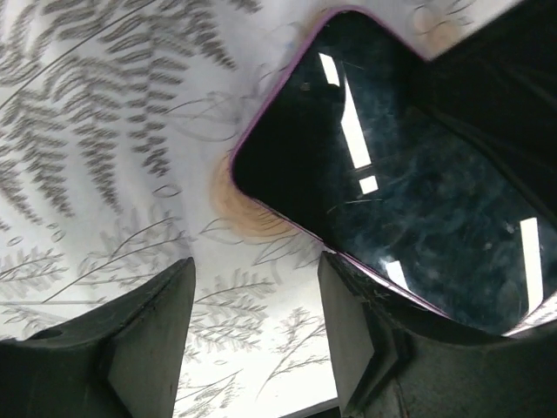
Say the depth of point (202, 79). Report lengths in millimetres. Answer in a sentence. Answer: Relative to the camera, point (202, 79) sits at a depth of 125 millimetres.
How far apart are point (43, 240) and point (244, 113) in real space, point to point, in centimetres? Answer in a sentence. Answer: Point (244, 113) lies at a distance from point (43, 240) of about 9.2 centimetres.
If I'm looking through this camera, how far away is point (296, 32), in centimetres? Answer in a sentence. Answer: Relative to the camera, point (296, 32) sits at a depth of 12.3 centimetres.
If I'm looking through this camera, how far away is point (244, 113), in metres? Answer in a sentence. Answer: The distance between the lens and point (244, 113) is 0.131 metres.
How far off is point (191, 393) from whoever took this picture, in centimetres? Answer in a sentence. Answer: Point (191, 393) appears at a camera distance of 17.5 centimetres.
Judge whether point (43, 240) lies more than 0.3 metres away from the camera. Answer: No.
